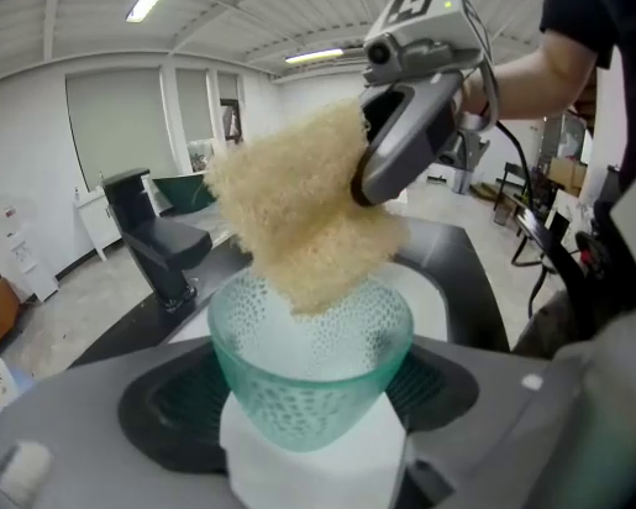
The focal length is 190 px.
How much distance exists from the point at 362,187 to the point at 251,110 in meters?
5.14

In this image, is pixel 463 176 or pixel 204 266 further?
pixel 463 176

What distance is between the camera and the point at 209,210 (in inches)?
106.13

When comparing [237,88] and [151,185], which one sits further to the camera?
[237,88]

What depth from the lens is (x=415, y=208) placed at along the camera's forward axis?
253.8cm

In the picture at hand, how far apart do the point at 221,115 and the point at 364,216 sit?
180.49 inches

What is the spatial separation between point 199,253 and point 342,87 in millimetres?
5196

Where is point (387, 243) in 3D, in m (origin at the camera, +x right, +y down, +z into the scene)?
(0.038, -0.006, 0.100)

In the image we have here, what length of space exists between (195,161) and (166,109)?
1.12 meters

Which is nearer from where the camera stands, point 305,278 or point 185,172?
point 305,278

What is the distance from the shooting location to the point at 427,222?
41.4 centimetres

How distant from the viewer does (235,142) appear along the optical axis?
12.563 ft

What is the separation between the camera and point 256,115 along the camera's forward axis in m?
3.77

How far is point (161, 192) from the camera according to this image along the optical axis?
7.311ft

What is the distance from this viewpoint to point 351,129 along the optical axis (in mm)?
78

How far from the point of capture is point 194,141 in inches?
108.25

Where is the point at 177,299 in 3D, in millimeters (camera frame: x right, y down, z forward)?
(-189, 64, 210)

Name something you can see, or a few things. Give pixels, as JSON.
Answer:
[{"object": "coarse yellow scrub sponge", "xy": [305, 210]}, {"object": "pale green see-through cup", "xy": [311, 378]}]
